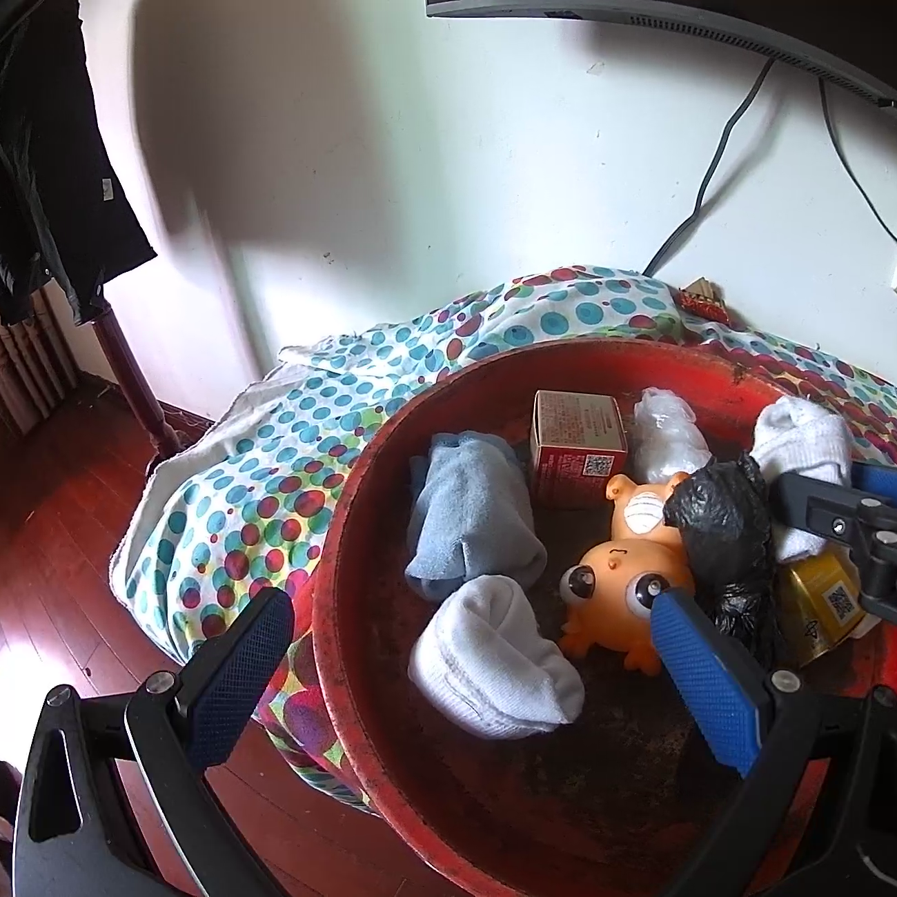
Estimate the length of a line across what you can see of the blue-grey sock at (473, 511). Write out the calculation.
Physical size ~ 5.4 cm
Edges: (410, 522), (530, 503)
Apparent size = sqrt((530 - 410)**2 + (522 - 503)**2) = 121 px
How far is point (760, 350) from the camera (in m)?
0.345
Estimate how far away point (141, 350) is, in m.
1.009
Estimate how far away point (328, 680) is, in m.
0.122
